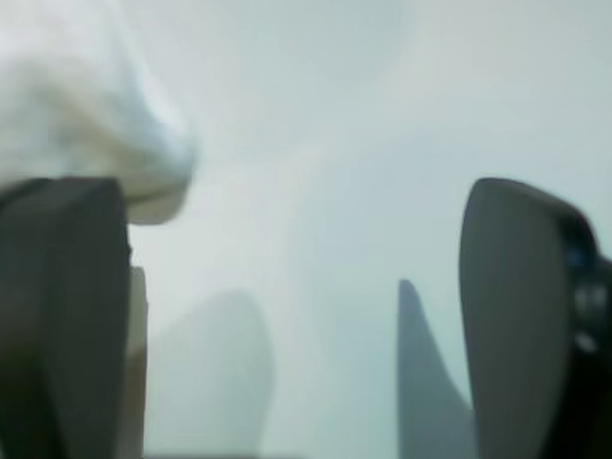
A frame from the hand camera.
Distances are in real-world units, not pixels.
need distance the point at <35, 392> to the point at <294, 405>
No need to be exact.
8 cm.

Can you tell how far the point at <294, 405> is from the camera? No need to be exact.
15 cm.

Is the point at <385, 307> or the point at <564, 235> the nearer one?
The point at <564, 235>.

What is the depth value of the point at <313, 106>? No need to be exact.
16 cm.

distance from camera to the point at <193, 63>? No need to be exact.
16 cm.

Looking at this photo, what's the depth of the point at <35, 392>? No need to be exact.
8 cm.

The point at <201, 260> is how far from the camera? No need to be exact.
16 cm.

